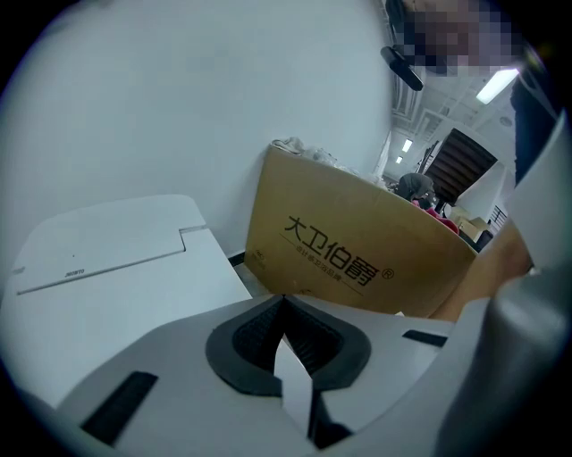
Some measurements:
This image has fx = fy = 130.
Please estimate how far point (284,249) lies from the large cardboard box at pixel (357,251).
Around 27.3 centimeters.
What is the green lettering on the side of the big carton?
The lettering on the carton is black, not green, and the large characters read 大卫伯爵.
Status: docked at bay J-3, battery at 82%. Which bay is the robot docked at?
Bay J-3
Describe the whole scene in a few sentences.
A fisheye view shows a pale gripper in the foreground, with a smooth white object with a rounded lid-like top on the left. A big brown container with printed Chinese characters stands against a plain wall. On the right, part of a person is visible, with ceiling lights and assorted items in the room behind.
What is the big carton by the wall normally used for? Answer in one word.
Packaging
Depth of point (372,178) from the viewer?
It's 39.2 centimeters away.
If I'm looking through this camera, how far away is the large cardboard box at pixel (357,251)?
Roughly 34.5 centimeters from the viewpoint.
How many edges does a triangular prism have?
Nine edges
